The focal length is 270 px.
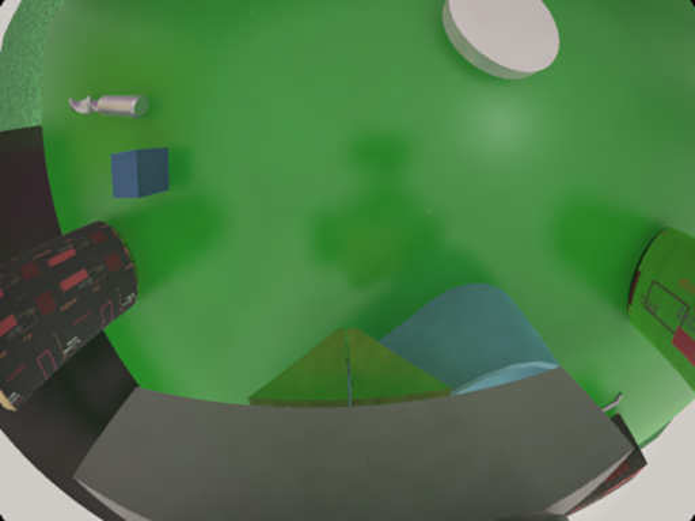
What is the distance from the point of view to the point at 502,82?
3.11 inches

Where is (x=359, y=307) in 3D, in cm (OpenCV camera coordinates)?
(0.5, 2.2, 12.4)

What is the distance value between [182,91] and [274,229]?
0.280 ft

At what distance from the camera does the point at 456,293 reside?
11.0 cm

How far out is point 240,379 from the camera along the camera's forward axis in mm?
157

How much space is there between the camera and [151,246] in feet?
0.42

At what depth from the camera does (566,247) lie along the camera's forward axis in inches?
3.95

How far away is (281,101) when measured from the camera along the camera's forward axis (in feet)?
0.31

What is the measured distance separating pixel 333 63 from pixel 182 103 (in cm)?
7.4

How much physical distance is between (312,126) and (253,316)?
0.10m

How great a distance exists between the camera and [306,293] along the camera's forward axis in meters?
0.12

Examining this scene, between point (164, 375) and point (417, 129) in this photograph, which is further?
point (164, 375)

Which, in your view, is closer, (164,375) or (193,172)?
(193,172)

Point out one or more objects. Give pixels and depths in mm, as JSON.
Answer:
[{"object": "cap", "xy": [502, 35], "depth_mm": 62}, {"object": "cube", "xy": [140, 172], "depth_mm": 90}, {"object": "can", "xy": [73, 300], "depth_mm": 84}]

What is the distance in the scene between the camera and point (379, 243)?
0.367ft

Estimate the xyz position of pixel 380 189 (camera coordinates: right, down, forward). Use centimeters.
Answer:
(1.3, -2.8, 10.3)

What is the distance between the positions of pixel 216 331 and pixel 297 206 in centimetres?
9.3
